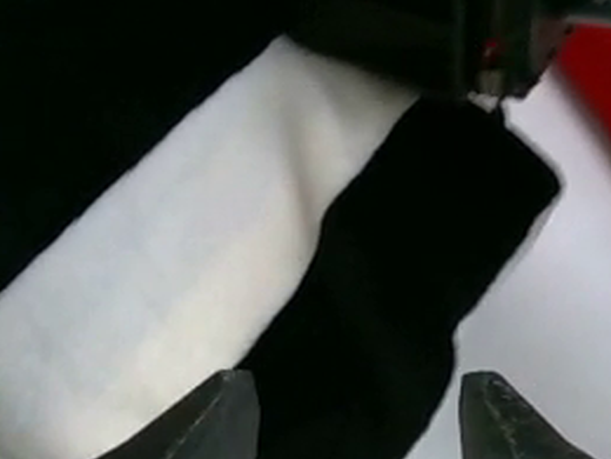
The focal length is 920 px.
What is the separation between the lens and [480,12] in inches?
10.68

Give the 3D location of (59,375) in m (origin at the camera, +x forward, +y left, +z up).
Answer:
(0.246, 0.064, -0.039)

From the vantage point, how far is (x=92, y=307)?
25.2cm

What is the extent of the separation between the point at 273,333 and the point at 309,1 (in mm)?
111

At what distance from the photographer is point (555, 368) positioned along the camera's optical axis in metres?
0.380

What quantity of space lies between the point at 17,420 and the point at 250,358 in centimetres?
6.4

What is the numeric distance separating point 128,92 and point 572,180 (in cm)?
22.8

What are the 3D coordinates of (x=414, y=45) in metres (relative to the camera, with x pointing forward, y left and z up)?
(0.294, -0.035, 0.058)

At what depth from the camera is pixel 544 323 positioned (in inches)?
15.14

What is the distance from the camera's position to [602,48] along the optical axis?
0.420 m

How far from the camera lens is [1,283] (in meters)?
0.243

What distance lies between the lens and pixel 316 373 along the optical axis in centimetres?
26.8

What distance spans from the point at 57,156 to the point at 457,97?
0.397ft

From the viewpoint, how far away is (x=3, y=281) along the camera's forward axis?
0.243m

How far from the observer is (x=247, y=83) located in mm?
290

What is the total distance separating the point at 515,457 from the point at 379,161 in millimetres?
205

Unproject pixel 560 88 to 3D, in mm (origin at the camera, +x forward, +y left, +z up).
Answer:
(432, -122, 67)

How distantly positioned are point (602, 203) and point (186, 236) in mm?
233
